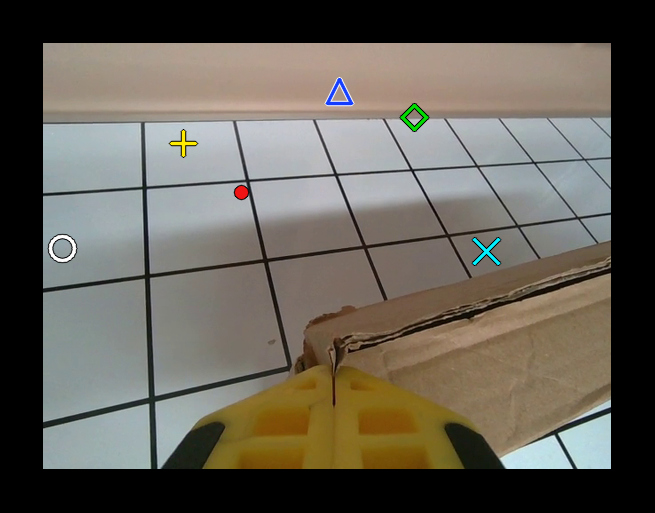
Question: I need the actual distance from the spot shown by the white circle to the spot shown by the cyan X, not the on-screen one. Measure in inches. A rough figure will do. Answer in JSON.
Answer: {"answer_in": 16}

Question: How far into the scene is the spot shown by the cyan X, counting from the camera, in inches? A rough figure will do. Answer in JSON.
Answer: {"answer_in": 15}

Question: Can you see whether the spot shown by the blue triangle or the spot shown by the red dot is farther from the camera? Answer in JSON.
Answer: {"answer": "spot shown by the blue triangle"}

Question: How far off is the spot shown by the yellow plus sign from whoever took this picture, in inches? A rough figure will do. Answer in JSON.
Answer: {"answer_in": 15}

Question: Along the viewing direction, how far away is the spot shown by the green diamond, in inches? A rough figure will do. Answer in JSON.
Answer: {"answer_in": 19}

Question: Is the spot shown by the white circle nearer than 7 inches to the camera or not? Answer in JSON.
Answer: {"answer": false}

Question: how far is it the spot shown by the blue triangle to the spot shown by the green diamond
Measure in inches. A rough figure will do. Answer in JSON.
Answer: {"answer_in": 4}

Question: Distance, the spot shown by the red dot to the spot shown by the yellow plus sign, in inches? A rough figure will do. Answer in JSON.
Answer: {"answer_in": 4}

